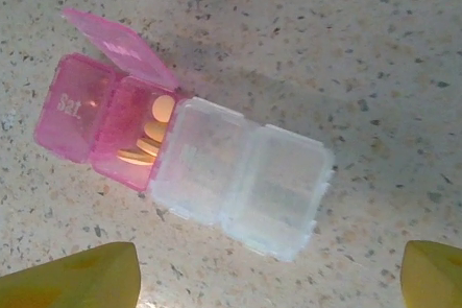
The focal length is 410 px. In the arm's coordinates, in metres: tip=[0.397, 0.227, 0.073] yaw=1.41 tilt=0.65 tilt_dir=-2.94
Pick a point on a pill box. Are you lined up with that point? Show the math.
Pill box: pixel (187, 154)
Where the gripper would land if it went straight down: (301, 235)
Offset right in the picture ≈ -0.040 m
Offset up in the picture ≈ 0.027 m
Picture right, in the arm's axes = (cos(yaw), sin(yaw)) = (cos(1.41), sin(1.41)) = (0.160, 0.987)
Picture up, in the arm's axes = (-sin(yaw), cos(yaw)) = (-0.987, 0.160)
Move = offset right × picture right + offset up × picture up = -0.040 × (0.160, 0.987) + 0.027 × (-0.987, 0.160) = (-0.033, -0.035) m
Target = tip + move = (0.397, 0.227) + (-0.033, -0.035) = (0.364, 0.192) m
Distance to move = √((-0.033)² + (-0.035)²) = 0.048 m
Lined up (within 0.02 m)? 0.048 ≥ 0.02, so no
